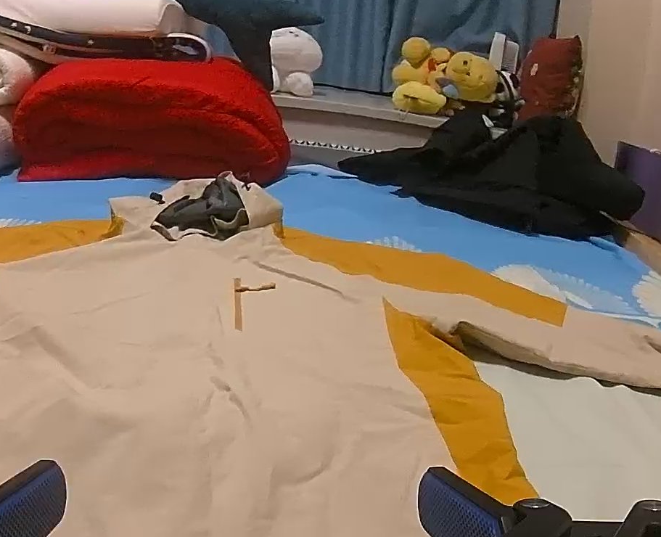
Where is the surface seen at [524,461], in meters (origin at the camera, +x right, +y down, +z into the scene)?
(0.174, 0.160, 0.431)

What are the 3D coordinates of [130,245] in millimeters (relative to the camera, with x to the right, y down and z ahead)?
(-267, -35, 696)

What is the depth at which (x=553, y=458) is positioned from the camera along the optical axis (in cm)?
43.9

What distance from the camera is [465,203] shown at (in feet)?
3.780

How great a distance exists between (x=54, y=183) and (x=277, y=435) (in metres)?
0.881

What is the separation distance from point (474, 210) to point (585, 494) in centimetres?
82.0

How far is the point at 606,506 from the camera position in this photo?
38.7 centimetres

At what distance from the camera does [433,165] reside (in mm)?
1285

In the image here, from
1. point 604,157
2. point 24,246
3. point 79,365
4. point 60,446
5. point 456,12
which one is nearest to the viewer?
point 60,446

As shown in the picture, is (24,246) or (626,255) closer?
(24,246)

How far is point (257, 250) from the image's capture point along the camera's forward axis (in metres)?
0.749

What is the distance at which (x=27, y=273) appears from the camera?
574mm

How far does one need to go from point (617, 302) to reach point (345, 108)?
1006mm

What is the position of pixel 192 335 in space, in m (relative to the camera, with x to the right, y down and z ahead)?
(-0.138, 0.066, 0.528)

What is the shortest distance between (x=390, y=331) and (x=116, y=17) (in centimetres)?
91.3

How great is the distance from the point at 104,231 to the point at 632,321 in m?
0.841

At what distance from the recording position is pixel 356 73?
2202mm

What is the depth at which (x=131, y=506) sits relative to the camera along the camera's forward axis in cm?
29.5

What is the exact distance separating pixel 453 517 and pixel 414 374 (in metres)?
0.424

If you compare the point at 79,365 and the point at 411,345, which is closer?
the point at 79,365

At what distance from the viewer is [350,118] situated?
159.1 cm

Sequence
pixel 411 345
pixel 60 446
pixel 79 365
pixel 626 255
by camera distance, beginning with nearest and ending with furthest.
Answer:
pixel 60 446
pixel 79 365
pixel 411 345
pixel 626 255
